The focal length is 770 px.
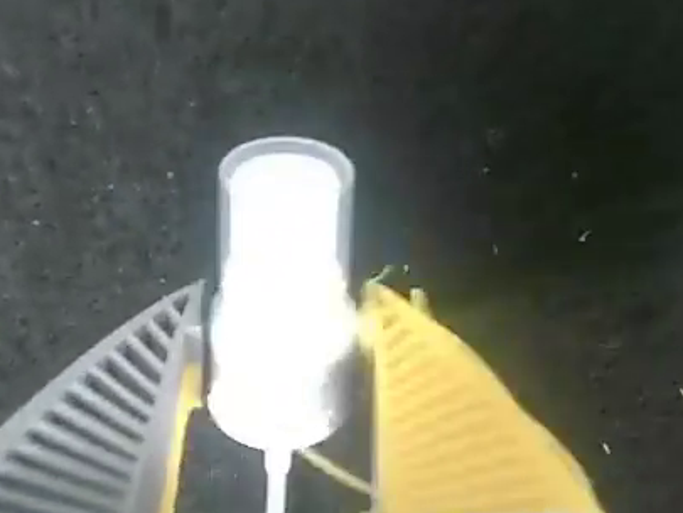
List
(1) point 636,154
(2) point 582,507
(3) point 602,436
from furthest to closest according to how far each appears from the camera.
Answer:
1. (3) point 602,436
2. (1) point 636,154
3. (2) point 582,507

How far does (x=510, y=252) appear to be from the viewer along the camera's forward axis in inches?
4.84

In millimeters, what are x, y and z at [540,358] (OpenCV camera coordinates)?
(34, 17, 136)

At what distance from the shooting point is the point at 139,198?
11.4 cm

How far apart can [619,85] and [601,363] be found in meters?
0.052

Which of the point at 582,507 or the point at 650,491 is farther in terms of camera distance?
the point at 650,491

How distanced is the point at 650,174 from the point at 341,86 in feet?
0.159

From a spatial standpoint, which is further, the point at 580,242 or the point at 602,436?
the point at 602,436

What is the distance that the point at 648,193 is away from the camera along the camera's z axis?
0.386 ft

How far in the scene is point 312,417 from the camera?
11.6 centimetres

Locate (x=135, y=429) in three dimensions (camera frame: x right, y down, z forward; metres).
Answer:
(-0.026, 0.022, 0.097)

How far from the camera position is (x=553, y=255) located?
0.405 feet

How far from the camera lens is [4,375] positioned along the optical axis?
0.431 feet

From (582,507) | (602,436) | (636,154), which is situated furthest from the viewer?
(602,436)

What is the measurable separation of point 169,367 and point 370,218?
3.7cm

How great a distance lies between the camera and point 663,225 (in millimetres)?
121

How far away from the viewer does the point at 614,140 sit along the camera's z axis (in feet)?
0.369

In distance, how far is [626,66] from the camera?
0.348 feet

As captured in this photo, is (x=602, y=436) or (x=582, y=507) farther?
(x=602, y=436)

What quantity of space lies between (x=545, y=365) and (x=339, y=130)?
0.058 meters

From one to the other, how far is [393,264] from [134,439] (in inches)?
1.91

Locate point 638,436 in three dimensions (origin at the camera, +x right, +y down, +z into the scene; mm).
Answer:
(55, 33, 148)
